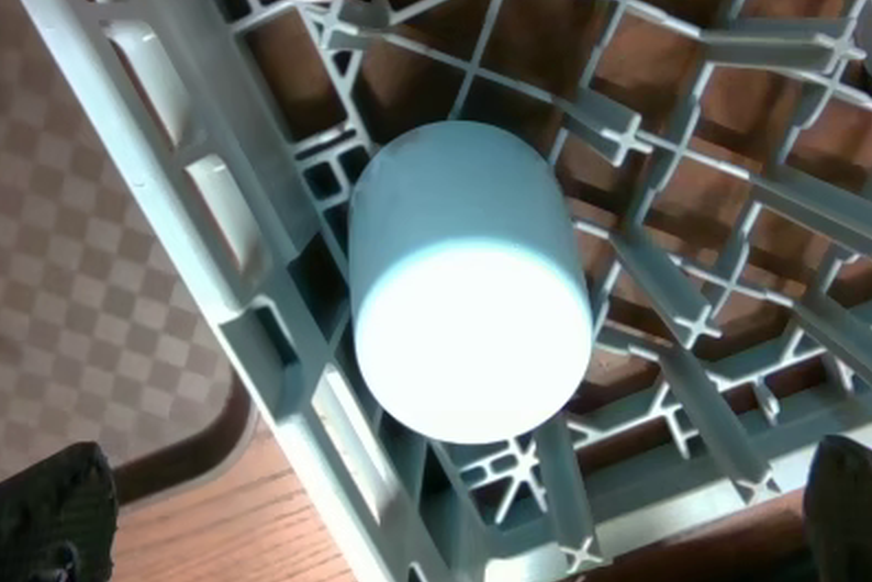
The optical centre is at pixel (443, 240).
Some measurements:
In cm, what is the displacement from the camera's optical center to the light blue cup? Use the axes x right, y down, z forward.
0.6, 1.0, 16.5
